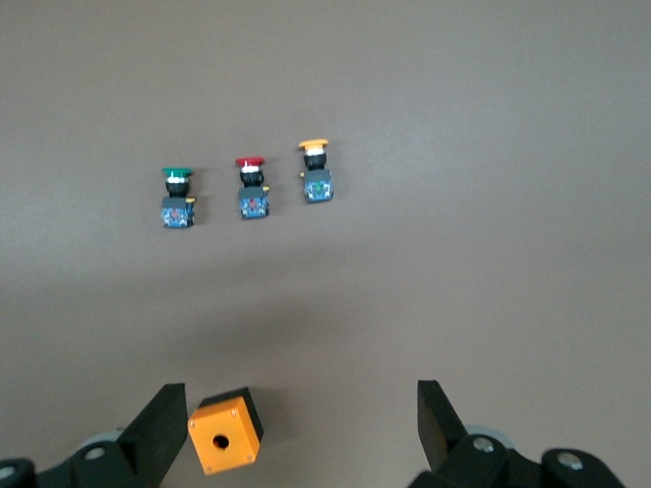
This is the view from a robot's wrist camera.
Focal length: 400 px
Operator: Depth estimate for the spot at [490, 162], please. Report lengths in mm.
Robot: Roughly 522 mm.
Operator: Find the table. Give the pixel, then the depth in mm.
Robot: [300, 428], 578 mm
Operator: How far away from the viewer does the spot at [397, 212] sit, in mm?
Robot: Roughly 535 mm.
